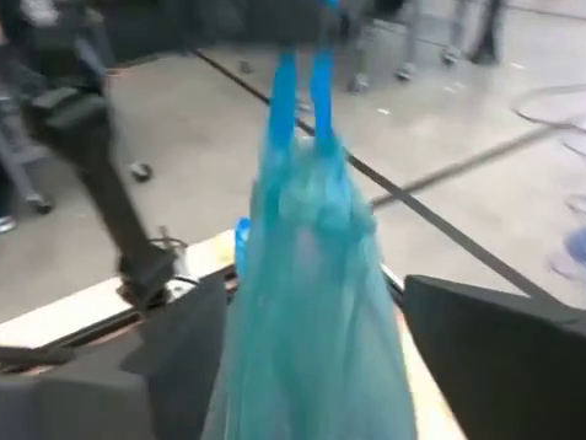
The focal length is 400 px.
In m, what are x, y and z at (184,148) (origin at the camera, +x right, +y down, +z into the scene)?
(-0.783, -0.518, 2.842)

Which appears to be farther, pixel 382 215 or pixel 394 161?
pixel 394 161

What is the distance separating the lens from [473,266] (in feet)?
5.851

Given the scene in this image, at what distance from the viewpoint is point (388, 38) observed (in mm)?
4309

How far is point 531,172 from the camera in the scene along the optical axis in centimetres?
229.6

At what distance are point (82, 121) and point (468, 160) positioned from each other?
2.417 metres

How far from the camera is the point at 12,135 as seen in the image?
7.030 feet

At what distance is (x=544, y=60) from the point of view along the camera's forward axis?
11.611ft

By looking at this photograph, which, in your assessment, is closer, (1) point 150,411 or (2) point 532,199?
(1) point 150,411

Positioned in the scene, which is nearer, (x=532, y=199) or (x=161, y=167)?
(x=532, y=199)

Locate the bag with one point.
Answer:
(305,282)

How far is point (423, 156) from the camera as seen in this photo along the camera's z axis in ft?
8.241

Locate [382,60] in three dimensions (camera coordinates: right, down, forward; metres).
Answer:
(0.866, -1.544, 3.893)

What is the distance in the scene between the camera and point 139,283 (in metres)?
0.579

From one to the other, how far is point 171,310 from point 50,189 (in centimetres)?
285.7

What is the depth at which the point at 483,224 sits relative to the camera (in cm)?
198.6

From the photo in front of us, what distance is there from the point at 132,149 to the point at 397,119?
77.39 inches

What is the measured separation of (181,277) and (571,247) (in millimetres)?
1827
